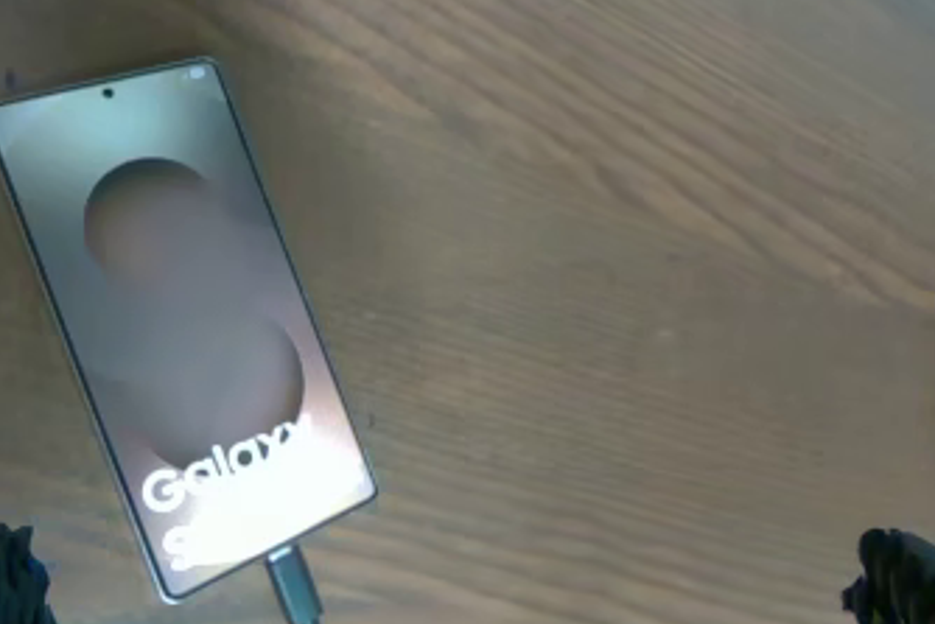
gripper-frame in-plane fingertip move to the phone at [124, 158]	Left 11.0 cm and down 2.6 cm.
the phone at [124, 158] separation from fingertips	23.2 cm.
